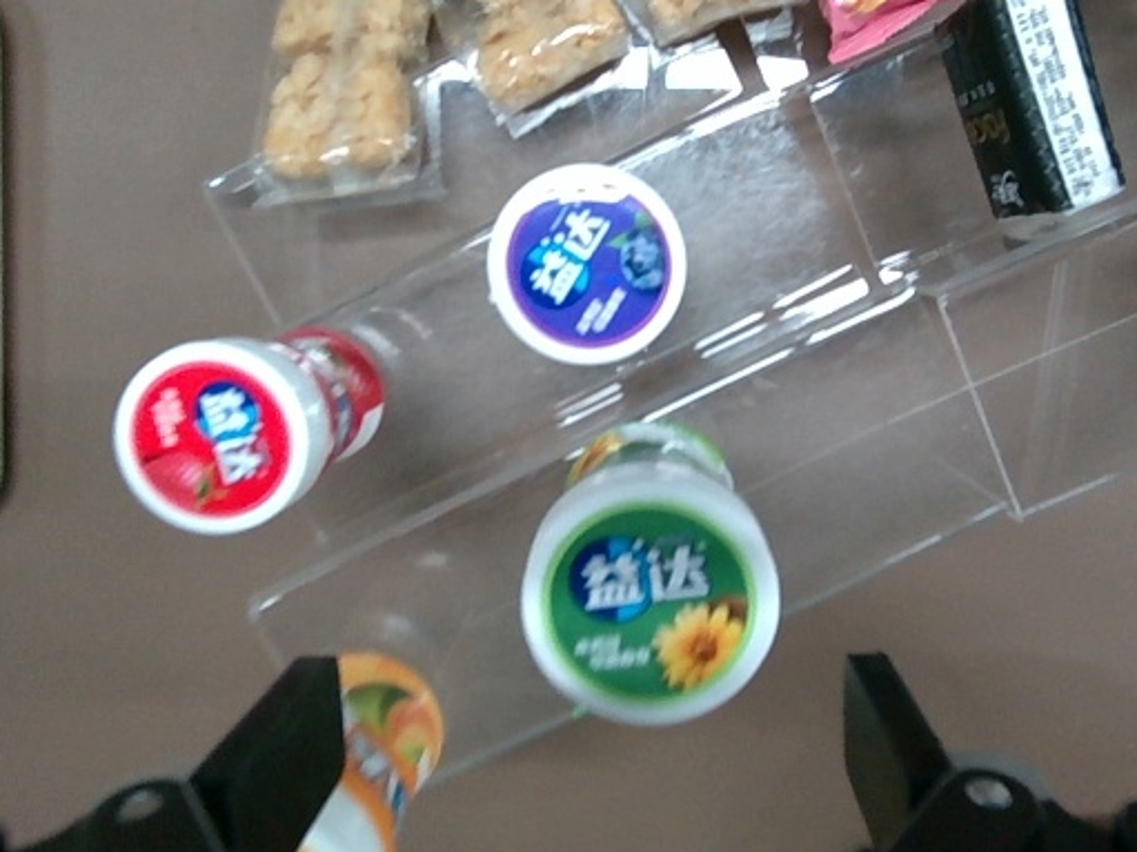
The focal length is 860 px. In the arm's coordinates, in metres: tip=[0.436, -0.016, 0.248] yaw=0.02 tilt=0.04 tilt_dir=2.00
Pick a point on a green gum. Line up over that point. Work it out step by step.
Green gum: at (650, 595)
Spot straight below the gripper: (611, 609)
Gap right in the image: about 0.008 m
Gap up in the image: about 0.004 m
Image right, in the arm's axes = (cos(yaw), sin(yaw)) = (cos(0.02), sin(0.02)) = (1.000, 0.020)
Image up, in the arm's axes = (-sin(yaw), cos(yaw)) = (-0.020, 1.000)
Move = gap right * image right + gap up * image up = 0.008 * (1.000, 0.020) + 0.004 * (-0.020, 1.000) = (0.008, 0.004) m
Target = tip + move = (0.436, -0.016) + (0.008, 0.004) = (0.444, -0.012) m
Distance to move = sqrt(0.008^2 + 0.004^2) = 0.009 m
Lined up already (within 0.02 m)? 0.009 < 0.02, so yes
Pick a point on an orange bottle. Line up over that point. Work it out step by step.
Orange bottle: at (361, 779)
Spot straight below the gripper: (611, 609)
Gap right in the image: about -0.066 m
Gap up in the image: about -0.053 m
Image right, in the arm's axes = (cos(yaw), sin(yaw)) = (cos(0.02), sin(0.02)) = (1.000, 0.020)
Image up, in the arm's axes = (-sin(yaw), cos(yaw)) = (-0.020, 1.000)
Move = gap right * image right + gap up * image up = -0.066 * (1.000, 0.020) + (-0.053) * (-0.020, 1.000) = (-0.065, -0.054) m
Target = tip + move = (0.436, -0.016) + (-0.065, -0.054) = (0.371, -0.070) m
Distance to move = sqrt((-0.065)^2 + (-0.054)^2) = 0.085 m
Lined up already (within 0.02 m)? 0.085 >= 0.02, so no
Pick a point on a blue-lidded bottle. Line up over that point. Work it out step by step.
Blue-lidded bottle: at (586, 265)
Spot straight below the gripper: (611, 609)
Gap right in the image: about -0.010 m
Gap up in the image: about 0.074 m
Image right, in the arm's axes = (cos(yaw), sin(yaw)) = (cos(0.02), sin(0.02)) = (1.000, 0.020)
Image up, in the arm's axes = (-sin(yaw), cos(yaw)) = (-0.020, 1.000)
Move = gap right * image right + gap up * image up = -0.010 * (1.000, 0.020) + 0.074 * (-0.020, 1.000) = (-0.011, 0.074) m
Target = tip + move = (0.436, -0.016) + (-0.011, 0.074) = (0.425, 0.058) m
Distance to move = sqrt((-0.011)^2 + 0.074^2) = 0.075 m
Lined up already (within 0.02 m)? 0.075 >= 0.02, so no
